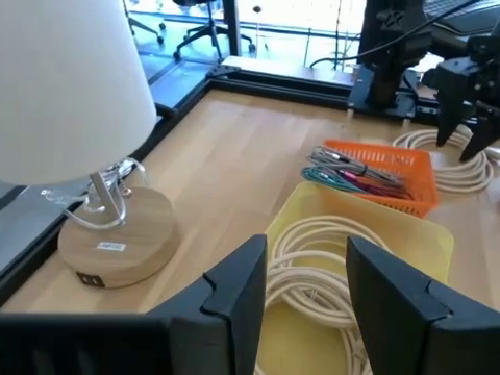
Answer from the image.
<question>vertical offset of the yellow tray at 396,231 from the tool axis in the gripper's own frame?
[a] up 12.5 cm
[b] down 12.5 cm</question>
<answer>[b]</answer>
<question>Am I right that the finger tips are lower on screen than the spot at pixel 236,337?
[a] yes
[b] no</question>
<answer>[b]</answer>
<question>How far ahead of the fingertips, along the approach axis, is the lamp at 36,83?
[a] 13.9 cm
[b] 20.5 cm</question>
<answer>[a]</answer>
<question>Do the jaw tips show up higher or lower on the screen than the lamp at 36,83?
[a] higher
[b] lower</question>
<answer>[b]</answer>
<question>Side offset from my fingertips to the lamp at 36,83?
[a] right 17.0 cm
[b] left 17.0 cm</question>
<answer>[b]</answer>
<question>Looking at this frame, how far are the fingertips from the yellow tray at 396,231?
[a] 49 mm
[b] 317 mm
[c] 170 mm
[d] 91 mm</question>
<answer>[b]</answer>
